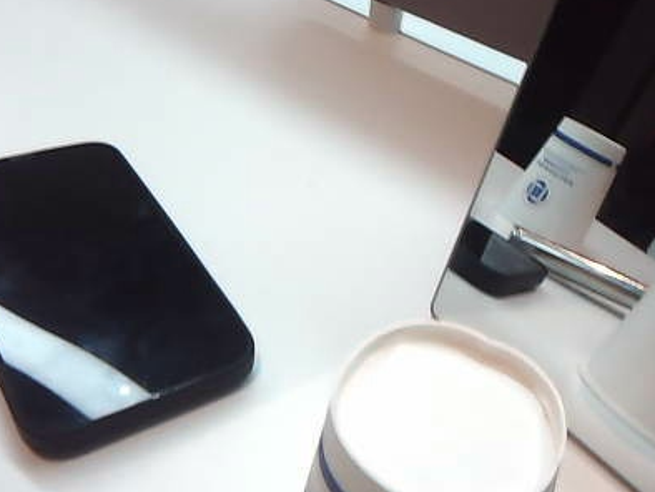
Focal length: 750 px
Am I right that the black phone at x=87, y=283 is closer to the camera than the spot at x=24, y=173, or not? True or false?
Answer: True.
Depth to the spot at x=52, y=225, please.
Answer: 31.9 centimetres.
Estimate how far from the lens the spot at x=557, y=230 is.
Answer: 26.9 centimetres.
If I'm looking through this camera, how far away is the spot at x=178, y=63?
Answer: 45.7 centimetres.
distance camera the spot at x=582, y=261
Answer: 26.5 centimetres.
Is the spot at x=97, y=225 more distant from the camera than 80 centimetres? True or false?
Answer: False.
